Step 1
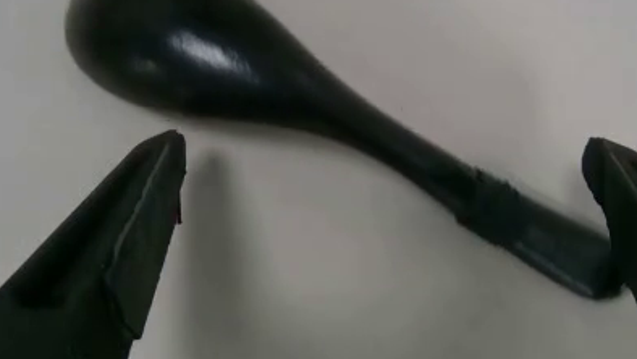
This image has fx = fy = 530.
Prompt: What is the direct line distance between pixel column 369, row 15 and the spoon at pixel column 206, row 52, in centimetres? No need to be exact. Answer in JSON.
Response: {"answer_cm": 5}

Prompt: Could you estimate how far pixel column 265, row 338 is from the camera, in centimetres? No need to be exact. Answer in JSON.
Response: {"answer_cm": 13}

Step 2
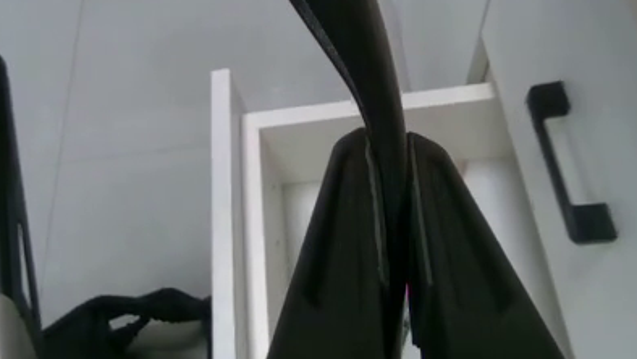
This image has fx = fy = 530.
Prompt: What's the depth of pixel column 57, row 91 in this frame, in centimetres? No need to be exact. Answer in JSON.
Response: {"answer_cm": 121}

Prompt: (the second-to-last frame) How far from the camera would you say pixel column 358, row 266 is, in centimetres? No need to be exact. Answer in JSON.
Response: {"answer_cm": 13}

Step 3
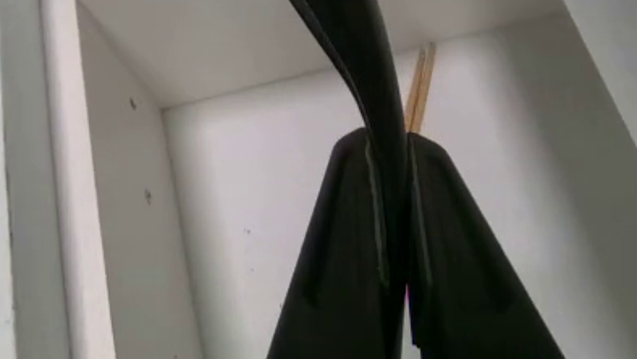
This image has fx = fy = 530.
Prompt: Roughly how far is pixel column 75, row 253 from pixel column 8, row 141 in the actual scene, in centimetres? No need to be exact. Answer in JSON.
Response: {"answer_cm": 5}

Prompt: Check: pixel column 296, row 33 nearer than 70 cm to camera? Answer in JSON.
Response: {"answer": true}

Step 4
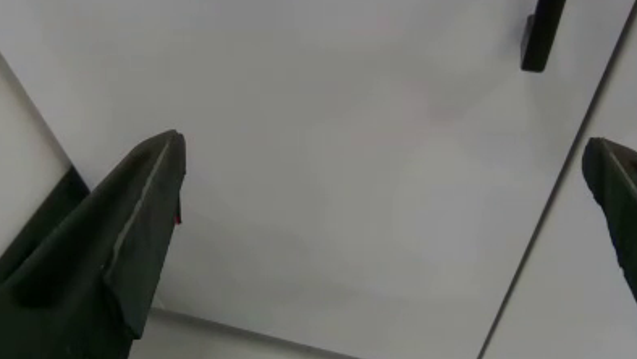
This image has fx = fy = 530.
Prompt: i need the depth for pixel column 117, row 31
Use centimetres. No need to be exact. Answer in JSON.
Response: {"answer_cm": 36}

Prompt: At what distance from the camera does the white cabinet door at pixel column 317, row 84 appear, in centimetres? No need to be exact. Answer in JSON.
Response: {"answer_cm": 36}

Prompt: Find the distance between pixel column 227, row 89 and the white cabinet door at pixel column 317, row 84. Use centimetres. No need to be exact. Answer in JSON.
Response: {"answer_cm": 7}

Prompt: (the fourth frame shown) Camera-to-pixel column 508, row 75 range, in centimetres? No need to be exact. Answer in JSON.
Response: {"answer_cm": 31}

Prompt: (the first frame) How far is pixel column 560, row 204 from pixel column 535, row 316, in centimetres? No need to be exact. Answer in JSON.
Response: {"answer_cm": 3}

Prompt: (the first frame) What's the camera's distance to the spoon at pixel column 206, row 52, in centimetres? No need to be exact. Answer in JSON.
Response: {"answer_cm": 12}

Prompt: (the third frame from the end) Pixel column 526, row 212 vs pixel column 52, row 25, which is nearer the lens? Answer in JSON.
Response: {"answer": "pixel column 526, row 212"}

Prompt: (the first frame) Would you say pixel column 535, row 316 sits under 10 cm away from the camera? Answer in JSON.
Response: {"answer": false}

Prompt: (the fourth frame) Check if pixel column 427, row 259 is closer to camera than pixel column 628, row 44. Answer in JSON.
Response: {"answer": false}

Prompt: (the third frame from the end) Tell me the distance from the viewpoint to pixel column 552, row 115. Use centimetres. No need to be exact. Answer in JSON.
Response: {"answer_cm": 28}

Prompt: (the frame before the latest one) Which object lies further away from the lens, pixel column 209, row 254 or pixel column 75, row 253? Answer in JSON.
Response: {"answer": "pixel column 209, row 254"}

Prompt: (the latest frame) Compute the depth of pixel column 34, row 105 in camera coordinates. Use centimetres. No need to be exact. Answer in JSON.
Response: {"answer_cm": 47}

